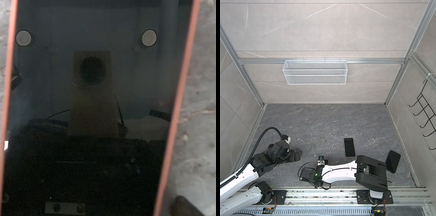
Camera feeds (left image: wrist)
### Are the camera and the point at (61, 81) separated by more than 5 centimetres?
Yes

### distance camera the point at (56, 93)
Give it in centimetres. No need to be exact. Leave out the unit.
9

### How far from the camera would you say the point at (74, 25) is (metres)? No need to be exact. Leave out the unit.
0.08

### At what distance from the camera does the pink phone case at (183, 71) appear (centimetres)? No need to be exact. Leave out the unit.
9

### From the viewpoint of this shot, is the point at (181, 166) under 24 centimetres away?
Yes

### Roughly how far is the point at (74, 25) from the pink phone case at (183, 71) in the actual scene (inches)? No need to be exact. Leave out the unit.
2

